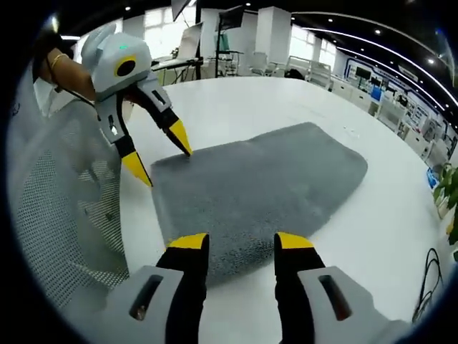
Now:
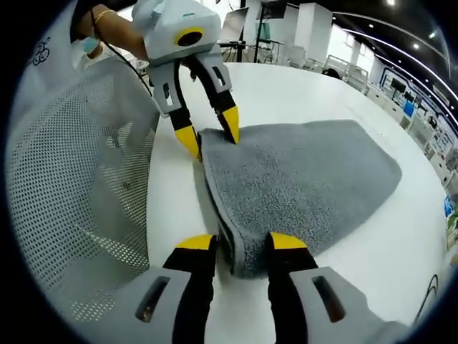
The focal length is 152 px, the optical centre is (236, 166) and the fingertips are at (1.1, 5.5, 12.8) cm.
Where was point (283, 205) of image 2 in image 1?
[237, 221]
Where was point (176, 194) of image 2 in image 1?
[142, 221]
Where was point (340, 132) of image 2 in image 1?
[295, 139]
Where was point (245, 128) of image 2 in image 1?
[196, 151]
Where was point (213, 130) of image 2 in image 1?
[168, 158]
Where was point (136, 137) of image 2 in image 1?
[108, 172]
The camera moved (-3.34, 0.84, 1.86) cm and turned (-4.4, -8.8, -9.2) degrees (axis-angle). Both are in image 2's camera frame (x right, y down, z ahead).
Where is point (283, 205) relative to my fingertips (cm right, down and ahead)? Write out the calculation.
Same point in image 1: (237, 221)
Lens distortion: too large to triangulate
Depth by eye ~ 13.4 cm
Right of the camera ~ 4.5 cm
Down from the camera ~ 3.6 cm
From the fingertips = (right, down, depth) - fingertips = (4.5, 3.6, 13.4) - (1.1, 5.5, 12.8) = (3.4, -1.9, 0.6) cm
Would closing now pinch that exact spot? no
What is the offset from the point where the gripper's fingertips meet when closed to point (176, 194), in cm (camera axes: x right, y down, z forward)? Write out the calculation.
Same point in image 1: (142, 221)
Lens distortion: too large to triangulate
Depth by eye ~ 15.3 cm
Right of the camera ~ -6.5 cm
Down from the camera ~ 3.0 cm
From the fingertips = (right, down, depth) - fingertips = (-6.5, 3.0, 15.3) - (1.1, 5.5, 12.8) = (-7.6, -2.5, 2.5) cm
Would closing now pinch that exact spot? no
